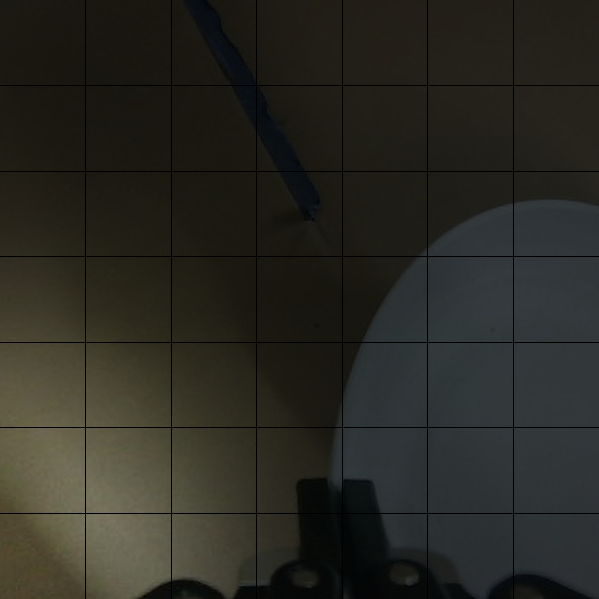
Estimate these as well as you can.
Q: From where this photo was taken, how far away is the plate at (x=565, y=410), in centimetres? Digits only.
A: 20
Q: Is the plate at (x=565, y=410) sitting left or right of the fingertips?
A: right
